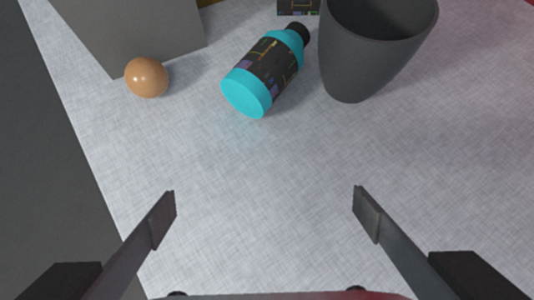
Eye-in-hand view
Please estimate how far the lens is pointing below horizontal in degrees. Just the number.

65

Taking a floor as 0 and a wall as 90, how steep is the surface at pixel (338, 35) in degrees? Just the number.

89

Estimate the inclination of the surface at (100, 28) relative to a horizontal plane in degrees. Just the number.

90

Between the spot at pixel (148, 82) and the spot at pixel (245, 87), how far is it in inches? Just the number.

4.0

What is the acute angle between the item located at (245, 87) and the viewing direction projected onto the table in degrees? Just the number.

37

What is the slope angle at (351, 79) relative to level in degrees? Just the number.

82

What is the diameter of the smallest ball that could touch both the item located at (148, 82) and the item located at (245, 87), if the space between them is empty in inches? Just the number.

2.4

